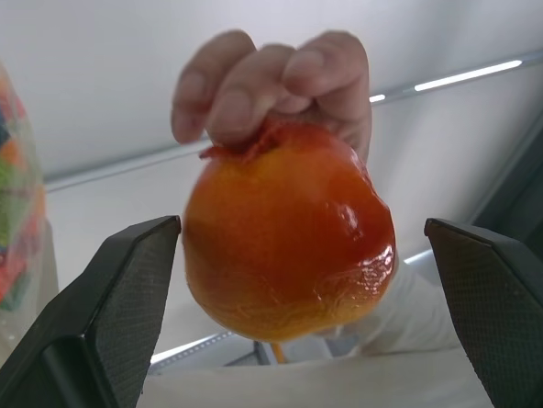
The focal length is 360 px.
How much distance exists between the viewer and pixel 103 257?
2.83 inches

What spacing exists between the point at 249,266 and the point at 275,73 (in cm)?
6.4

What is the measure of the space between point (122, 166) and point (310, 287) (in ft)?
3.035

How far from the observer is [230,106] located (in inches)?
4.08

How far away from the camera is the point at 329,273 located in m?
0.092

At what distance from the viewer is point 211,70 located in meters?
0.133

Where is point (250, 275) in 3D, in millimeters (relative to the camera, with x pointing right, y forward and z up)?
(-5, 92, -18)

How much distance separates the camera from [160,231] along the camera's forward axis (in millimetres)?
85

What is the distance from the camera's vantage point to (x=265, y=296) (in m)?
0.092

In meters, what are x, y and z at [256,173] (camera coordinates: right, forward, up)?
(-0.004, 0.097, 0.008)

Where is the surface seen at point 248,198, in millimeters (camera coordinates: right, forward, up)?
(-6, 95, 1)

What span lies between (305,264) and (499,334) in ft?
0.140

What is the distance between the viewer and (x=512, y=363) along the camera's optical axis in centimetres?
6.8

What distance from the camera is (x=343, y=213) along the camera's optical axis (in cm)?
9.2

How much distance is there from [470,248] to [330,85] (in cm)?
6.9

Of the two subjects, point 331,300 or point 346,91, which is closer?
point 331,300

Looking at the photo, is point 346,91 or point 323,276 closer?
point 323,276

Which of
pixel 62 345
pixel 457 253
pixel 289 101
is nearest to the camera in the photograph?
pixel 62 345

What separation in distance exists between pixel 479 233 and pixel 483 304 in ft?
0.056

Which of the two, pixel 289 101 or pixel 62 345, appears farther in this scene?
pixel 289 101

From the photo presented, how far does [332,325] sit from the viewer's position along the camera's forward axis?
99mm

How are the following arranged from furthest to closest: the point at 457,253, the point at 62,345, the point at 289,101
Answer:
the point at 289,101 > the point at 457,253 > the point at 62,345
